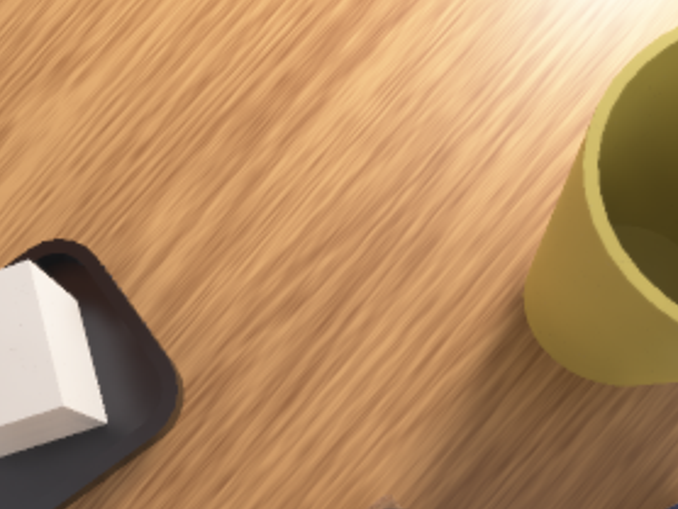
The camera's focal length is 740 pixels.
Question: How far is the tray at (67, 461) from where the picture was taken? Roughly is fine. Tell me briefly.
Answer: The tray at (67, 461) is at a depth of 26 cm.

Question: How far from the point at (208, 368) is the tray at (67, 461)? Roughly is fine. Use a full sentence.
Answer: The actual distance between the tray at (67, 461) and the point at (208, 368) is close to 6 cm.

Question: From where this photo was taken, how far away is the point at (323, 122)? Roughly is fine. Use a full sentence.
Answer: Along the camera's viewing axis, the point at (323, 122) is 31 cm out.

Question: What is the distance between the camera and the point at (71, 247)? Roughly is fine. Use a full sentence.
Answer: Relative to the camera, the point at (71, 247) sits at a depth of 27 cm.

Question: Judging from the image, how far is the point at (359, 383) from the point at (323, 122)? Roughly is fine. Use a full sentence.
Answer: The distance separating the point at (359, 383) and the point at (323, 122) is roughly 10 cm.

Question: Looking at this photo, what's the depth of the point at (359, 383)? Roughly is fine. Use a full sentence.
Answer: Along the camera's viewing axis, the point at (359, 383) is 27 cm out.

Question: What depth does the camera see the point at (325, 356) at? Roughly is fine. Use a full sentence.
Answer: The point at (325, 356) appears at a camera distance of 28 cm.

Question: The point at (369, 390) is less than 10 cm from camera, true? Return a boolean.
Answer: False

